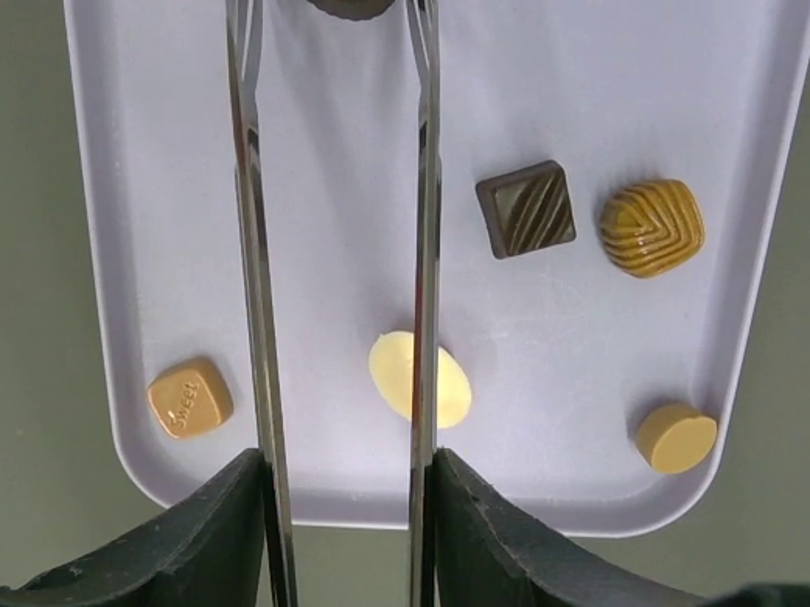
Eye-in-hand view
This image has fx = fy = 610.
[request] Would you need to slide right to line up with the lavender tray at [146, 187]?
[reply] no
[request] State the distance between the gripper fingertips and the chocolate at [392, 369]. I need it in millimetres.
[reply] About 69 millimetres from the chocolate at [392, 369].
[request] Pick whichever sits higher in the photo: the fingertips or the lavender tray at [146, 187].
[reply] The lavender tray at [146, 187] is higher in the photo.
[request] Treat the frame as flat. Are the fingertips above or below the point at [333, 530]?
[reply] In the frame, the fingertips are above the point at [333, 530].
